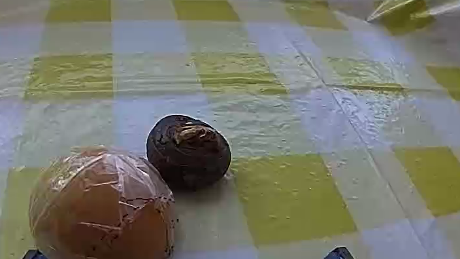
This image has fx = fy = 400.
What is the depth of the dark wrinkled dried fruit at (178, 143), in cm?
19.3
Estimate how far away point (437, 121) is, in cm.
26.5
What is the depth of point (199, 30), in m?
0.320
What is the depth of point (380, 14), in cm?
38.6
